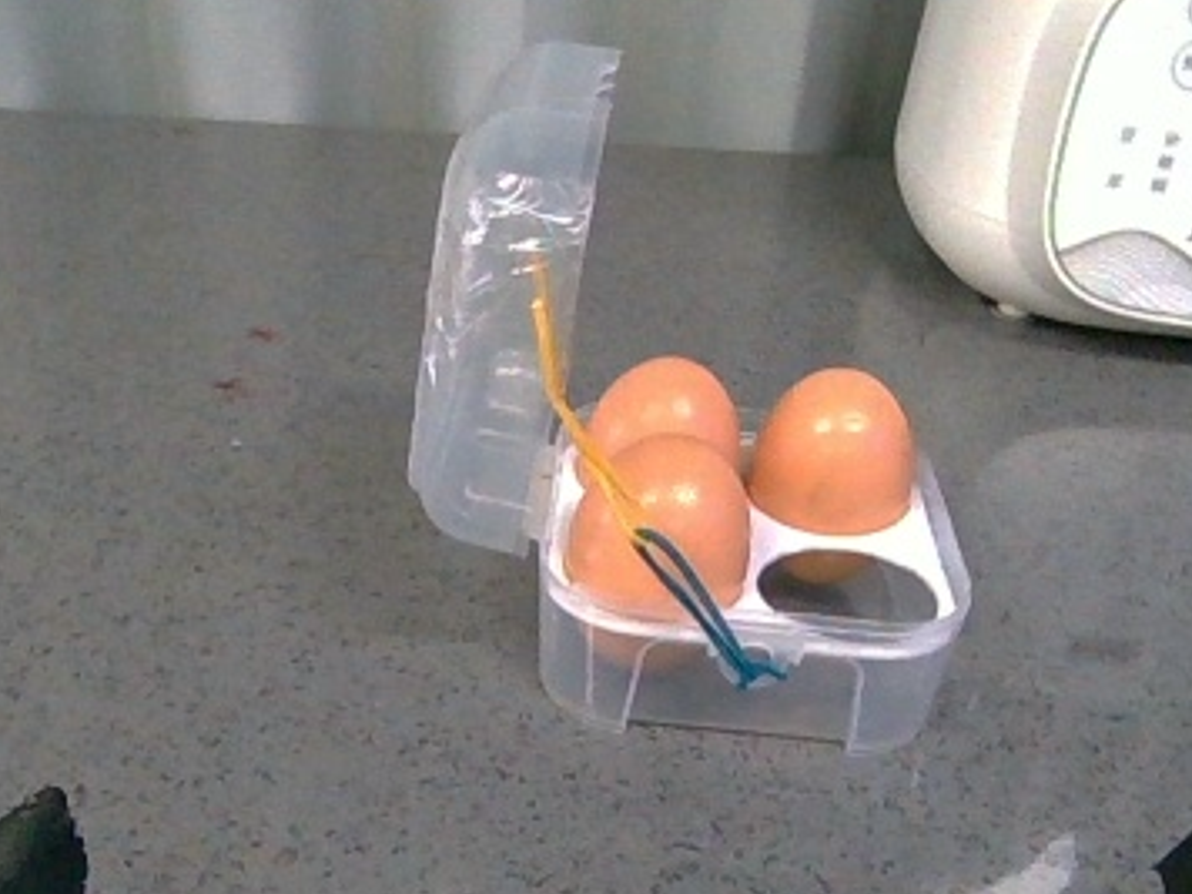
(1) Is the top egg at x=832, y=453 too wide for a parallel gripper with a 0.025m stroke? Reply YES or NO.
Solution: YES
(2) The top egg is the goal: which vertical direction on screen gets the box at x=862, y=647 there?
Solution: Up
